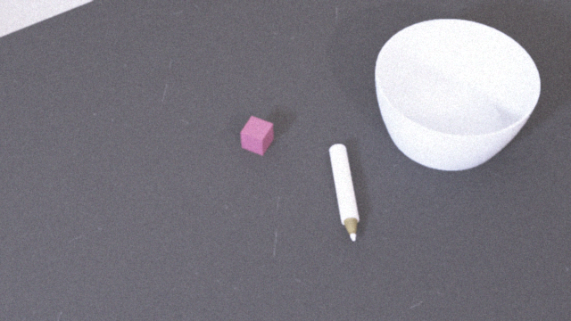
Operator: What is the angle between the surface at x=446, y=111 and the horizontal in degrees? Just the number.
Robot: 0
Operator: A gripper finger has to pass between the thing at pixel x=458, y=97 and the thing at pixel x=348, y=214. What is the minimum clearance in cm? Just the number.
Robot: 4.1
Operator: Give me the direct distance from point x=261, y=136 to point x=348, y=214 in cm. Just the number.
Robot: 10.4
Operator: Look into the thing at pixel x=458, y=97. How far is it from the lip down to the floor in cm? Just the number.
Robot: 6.3
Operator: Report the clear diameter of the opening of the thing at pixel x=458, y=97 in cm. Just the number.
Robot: 13.3
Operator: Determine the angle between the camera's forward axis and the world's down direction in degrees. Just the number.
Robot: 37
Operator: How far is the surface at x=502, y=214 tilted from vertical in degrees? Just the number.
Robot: 90
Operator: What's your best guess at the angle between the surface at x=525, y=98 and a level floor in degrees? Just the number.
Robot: 77
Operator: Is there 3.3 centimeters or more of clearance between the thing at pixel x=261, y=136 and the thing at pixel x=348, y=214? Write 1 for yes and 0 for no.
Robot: 1
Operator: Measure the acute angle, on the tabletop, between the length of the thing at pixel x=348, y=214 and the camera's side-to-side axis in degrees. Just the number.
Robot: 84
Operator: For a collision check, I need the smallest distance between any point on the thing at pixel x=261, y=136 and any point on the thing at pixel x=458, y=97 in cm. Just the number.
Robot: 9.4
